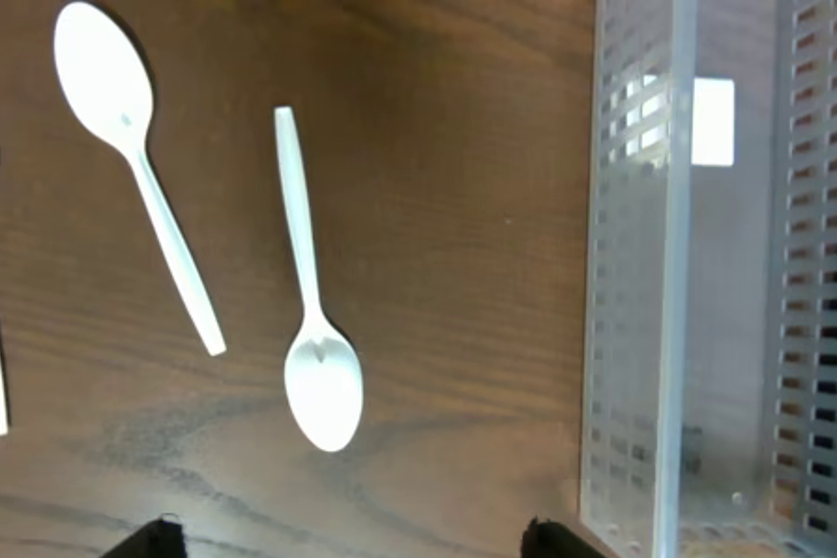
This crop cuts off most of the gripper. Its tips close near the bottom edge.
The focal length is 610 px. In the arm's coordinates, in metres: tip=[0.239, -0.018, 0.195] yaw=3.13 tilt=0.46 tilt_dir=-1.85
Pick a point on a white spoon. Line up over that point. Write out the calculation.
White spoon: at (324, 377)
Where the gripper would land: (290, 400)
Offset right in the picture ≈ 0.017 m
Offset up in the picture ≈ 0.011 m
Picture right, in the arm's axes = (cos(yaw), sin(yaw)) = (cos(3.13), sin(3.13)) = (-1.000, 0.012)
Picture up, in the arm's axes = (-sin(yaw), cos(yaw)) = (-0.012, -1.000)
Move = offset right × picture right + offset up × picture up = 0.017 × (-1.000, 0.012) + 0.011 × (-0.012, -1.000) = (-0.017, -0.011) m
Goal = tip + move = (0.239, -0.018) + (-0.017, -0.011) = (0.222, -0.029) m
Distance to move = √((-0.017)² + (-0.011)²) = 0.02025 m
Lined up before the move (within 0.02 m)? 0.02025 ≥ 0.02, so no
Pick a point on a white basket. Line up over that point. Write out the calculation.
White basket: at (761, 489)
Where the gripper would land: (290, 400)
Offset right in the picture ≈ 0.253 m
Offset up in the picture ≈ -0.050 m
Picture right, in the arm's axes = (cos(yaw), sin(yaw)) = (cos(3.13), sin(3.13)) = (-1.000, 0.012)
Picture up, in the arm's axes = (-sin(yaw), cos(yaw)) = (-0.012, -1.000)
Move = offset right × picture right + offset up × picture up = 0.253 × (-1.000, 0.012) + (-0.050) × (-0.012, -1.000) = (-0.252, 0.053) m
Goal = tip + move = (0.239, -0.018) + (-0.252, 0.053) = (-0.013, 0.035) m
Distance to move = √((-0.252)² + 0.053²) = 0.258 m
Lined up before the move (within 0.02 m)? 0.258 ≥ 0.02, so no
